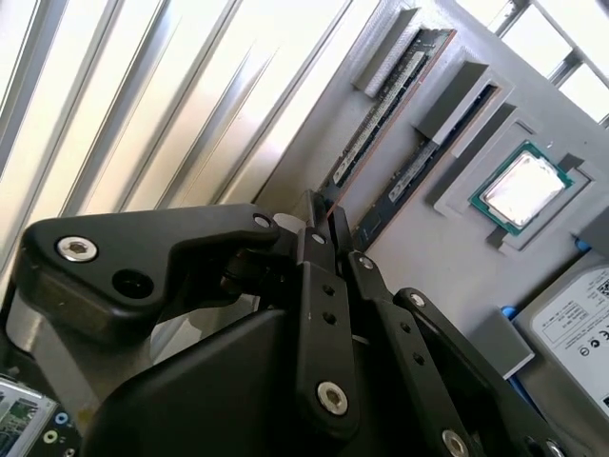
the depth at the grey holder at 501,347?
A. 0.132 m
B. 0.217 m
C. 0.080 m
B
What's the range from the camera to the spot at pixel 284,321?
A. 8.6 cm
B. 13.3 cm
A
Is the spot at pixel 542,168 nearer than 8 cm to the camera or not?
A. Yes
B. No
B
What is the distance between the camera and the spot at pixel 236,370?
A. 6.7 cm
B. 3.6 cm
A
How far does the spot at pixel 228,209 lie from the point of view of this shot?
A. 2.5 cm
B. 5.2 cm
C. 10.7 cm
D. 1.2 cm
C
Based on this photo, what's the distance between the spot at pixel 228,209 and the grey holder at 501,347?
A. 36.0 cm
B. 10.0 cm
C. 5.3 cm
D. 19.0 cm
D
